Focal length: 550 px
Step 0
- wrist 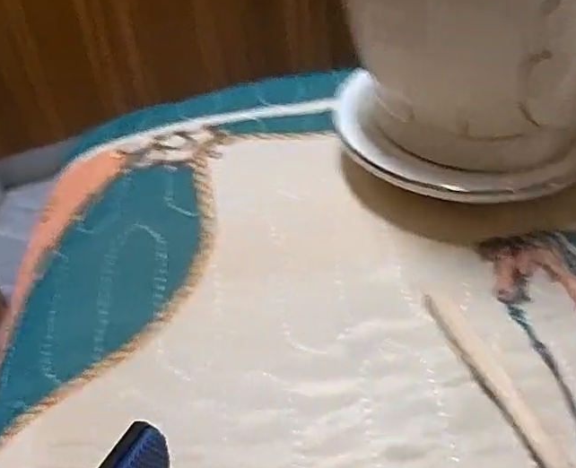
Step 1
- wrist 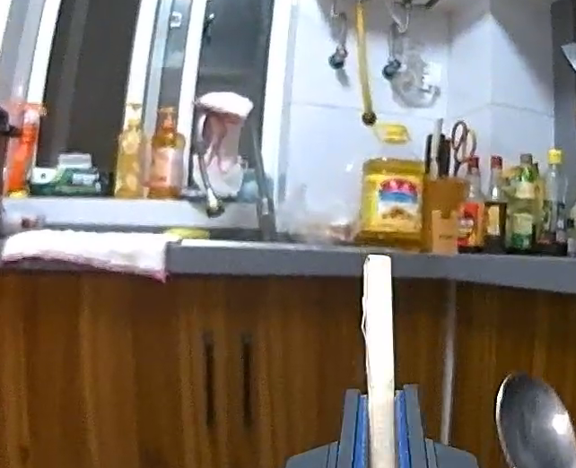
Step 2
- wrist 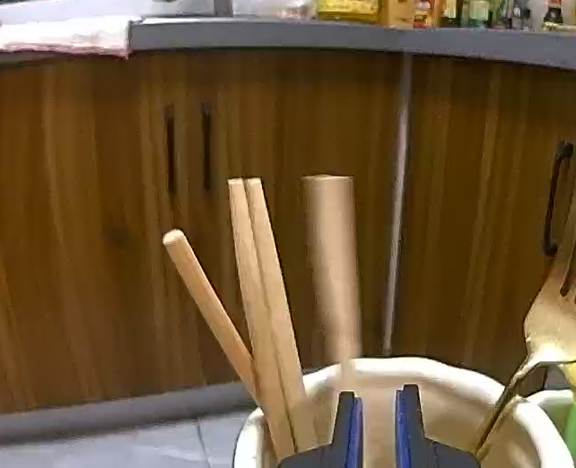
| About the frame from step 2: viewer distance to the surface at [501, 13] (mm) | 1130 |
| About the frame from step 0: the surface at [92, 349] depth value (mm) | 162 |
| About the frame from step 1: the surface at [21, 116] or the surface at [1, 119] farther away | surface at [21, 116] |
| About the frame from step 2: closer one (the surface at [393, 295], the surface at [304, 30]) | surface at [304, 30] |
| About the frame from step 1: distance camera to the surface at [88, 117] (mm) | 1521 |
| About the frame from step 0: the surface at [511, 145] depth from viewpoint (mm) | 161 |
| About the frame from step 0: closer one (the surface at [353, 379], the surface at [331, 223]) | surface at [353, 379] |
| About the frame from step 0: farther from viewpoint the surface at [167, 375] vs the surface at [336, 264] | surface at [336, 264] |
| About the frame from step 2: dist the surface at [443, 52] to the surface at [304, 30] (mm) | 235 |
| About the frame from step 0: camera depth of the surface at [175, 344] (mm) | 161 |
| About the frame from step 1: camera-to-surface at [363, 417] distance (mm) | 108 |
